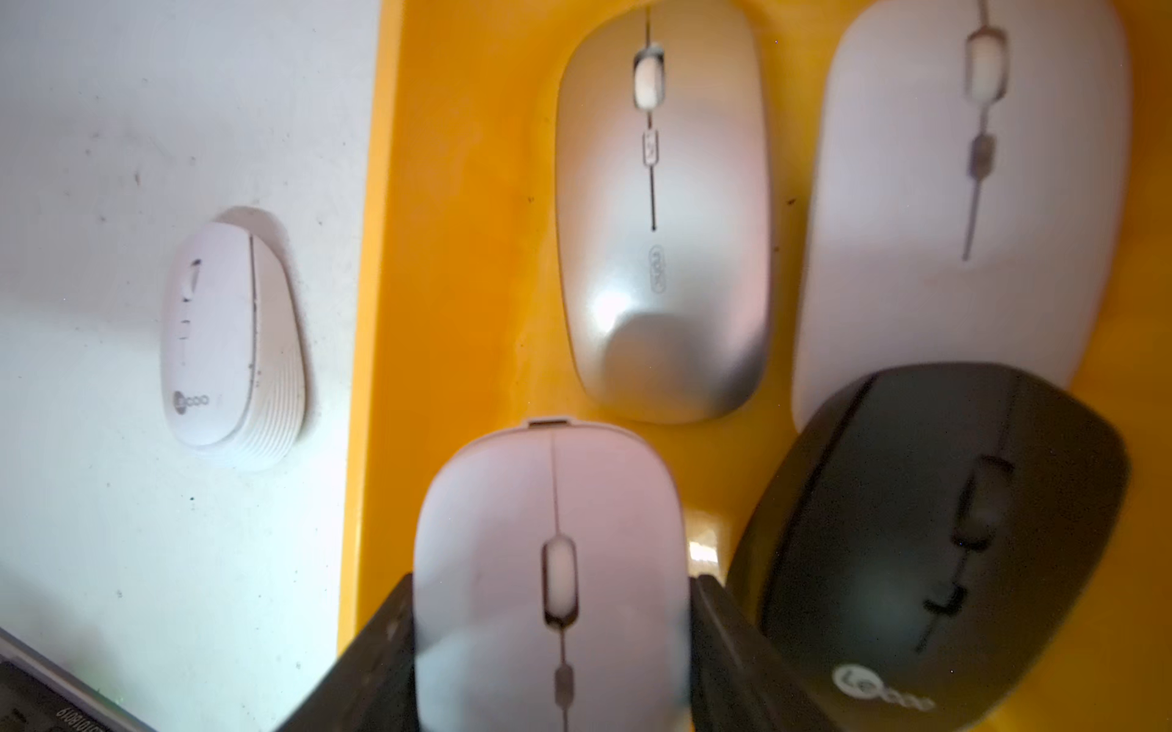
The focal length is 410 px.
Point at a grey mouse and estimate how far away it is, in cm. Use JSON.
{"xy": [661, 158], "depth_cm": 10.8}
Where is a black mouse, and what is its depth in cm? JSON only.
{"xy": [954, 476], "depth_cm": 8.3}
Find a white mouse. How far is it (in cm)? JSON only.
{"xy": [234, 374], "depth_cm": 16.4}
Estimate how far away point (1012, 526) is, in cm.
8.0
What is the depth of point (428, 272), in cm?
11.2
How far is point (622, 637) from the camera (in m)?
0.08
